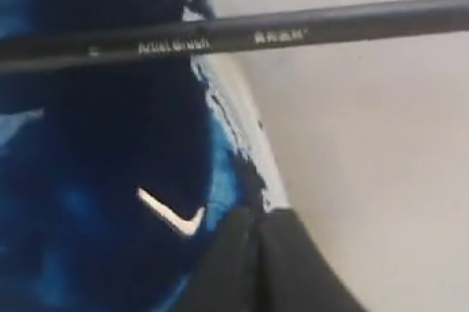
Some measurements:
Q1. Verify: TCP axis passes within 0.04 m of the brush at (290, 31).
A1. Yes.

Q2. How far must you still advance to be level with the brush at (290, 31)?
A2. 9.1 cm.

